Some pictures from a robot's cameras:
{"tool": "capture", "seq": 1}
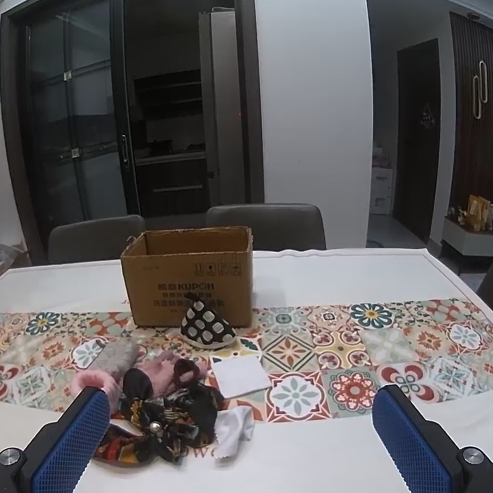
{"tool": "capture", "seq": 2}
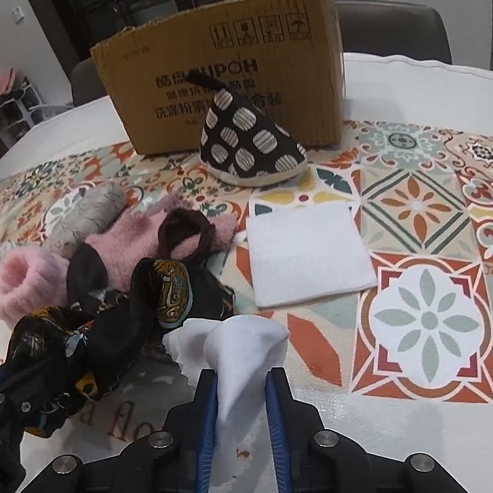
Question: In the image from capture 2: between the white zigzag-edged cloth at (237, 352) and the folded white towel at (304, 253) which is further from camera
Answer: The more distant is the folded white towel.

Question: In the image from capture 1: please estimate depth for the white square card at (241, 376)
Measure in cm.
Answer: It's roughly 48.1 centimeters from the lens.

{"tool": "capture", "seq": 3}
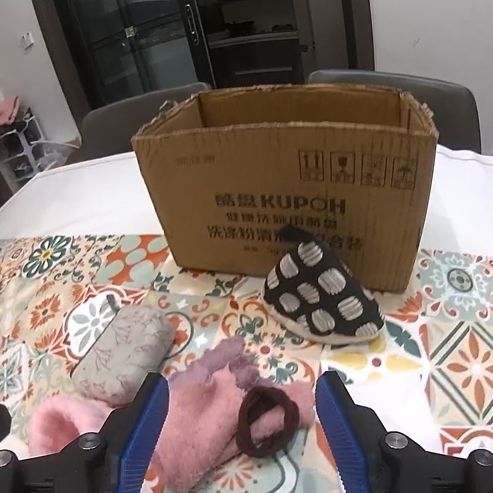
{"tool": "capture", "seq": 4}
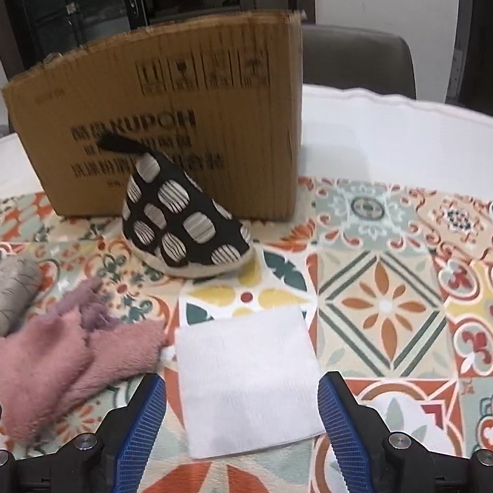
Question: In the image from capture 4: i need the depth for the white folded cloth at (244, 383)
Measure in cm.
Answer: 16.7 centimeters or so.

